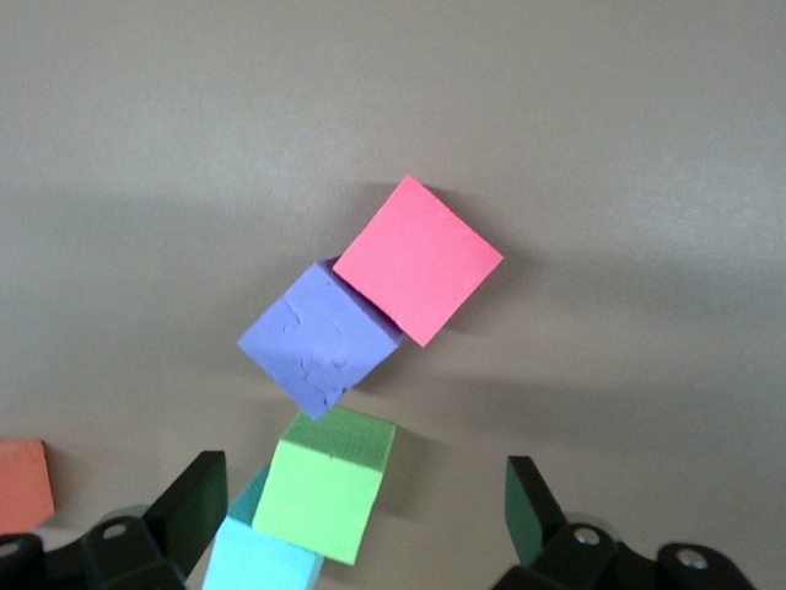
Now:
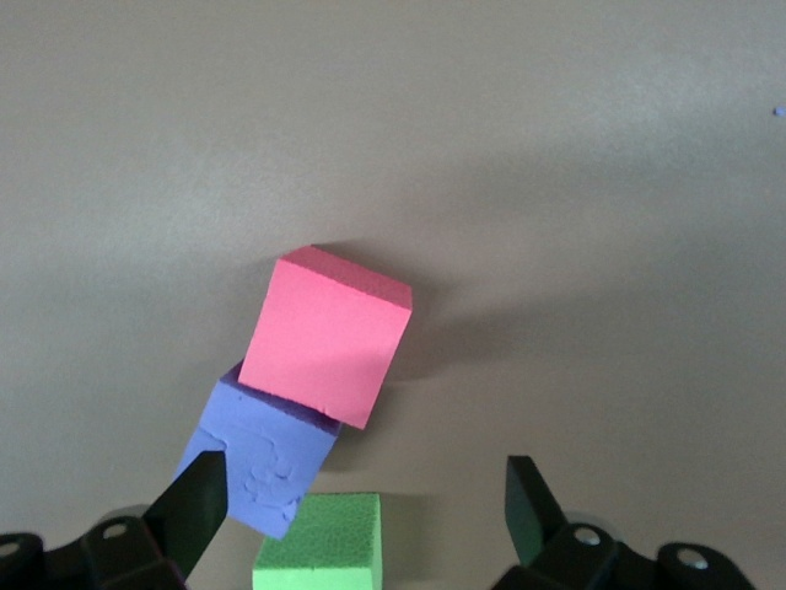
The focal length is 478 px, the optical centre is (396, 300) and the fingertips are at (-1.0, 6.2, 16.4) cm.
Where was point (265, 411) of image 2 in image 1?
[345, 302]
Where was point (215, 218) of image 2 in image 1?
[344, 133]
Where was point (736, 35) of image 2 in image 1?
out of view
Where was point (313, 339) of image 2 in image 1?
[410, 254]
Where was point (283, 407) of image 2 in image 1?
[361, 304]
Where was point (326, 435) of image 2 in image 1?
[389, 341]
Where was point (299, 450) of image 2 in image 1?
[361, 346]
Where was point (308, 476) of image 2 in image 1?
[360, 373]
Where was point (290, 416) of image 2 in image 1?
[365, 314]
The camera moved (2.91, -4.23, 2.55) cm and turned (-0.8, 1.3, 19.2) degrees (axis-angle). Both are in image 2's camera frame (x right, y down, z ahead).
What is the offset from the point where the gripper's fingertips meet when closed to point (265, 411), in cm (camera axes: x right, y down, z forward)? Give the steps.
Same point in image 1: (345, 302)
Lens distortion: small
Corrected for the turn = (345, 302) rotated by (0.8, -1.3, -19.2) degrees = (337, 314)
Shift in y = 314 - 411 = -97 px
Pixels from centre = 314 - 300 = 14 px
Depth = (focal length * move down - pixels from centre * move ahead) / shift = (478 * (-4.23) - 14 * 2.55) / (-97) = (-2021.94 - 35.7) / (-97) = -2057.64 / (-97) = 21.2 cm
Right of the camera = (x - centre x) * depth / focal length = (265 - 396) * 21.2 / 478 = -5.8 cm
Down from the camera = (y - centre y) * depth / focal length = (411 - 300) * 21.2 / 478 = 4.9 cm
From the fingertips = (right, down, depth) - fingertips = (-5.8, 4.9, 21.2) - (-1.0, 6.2, 16.4) = (-4.8, -1.3, 4.8) cm
Between the fingers? no
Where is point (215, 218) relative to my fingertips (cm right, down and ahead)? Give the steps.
Same point in image 1: (344, 133)
Lens distortion: small
Corrected for the turn = (344, 133) rotated by (0.8, -1.3, -19.2) degrees = (279, 153)
Shift in y = 153 - 218 = -65 px
Pixels from centre = 153 - 300 = -147 px
Depth = (focal length * move down - pixels from centre * move ahead) / shift = (478 * (-4.23) - (-147) * 2.55) / (-65) = (-2021.94 - (-374.85)) / (-65) = -1647.09 / (-65) = 25.3 cm
Right of the camera = (x - centre x) * depth / focal length = (215 - 396) * 25.3 / 478 = -9.6 cm
Down from the camera = (y - centre y) * depth / focal length = (218 - 300) * 25.3 / 478 = -4.3 cm
From the fingertips = (right, down, depth) - fingertips = (-9.6, -4.3, 25.3) - (-1.0, 6.2, 16.4) = (-8.6, -10.5, 8.9) cm
Between the fingers? no
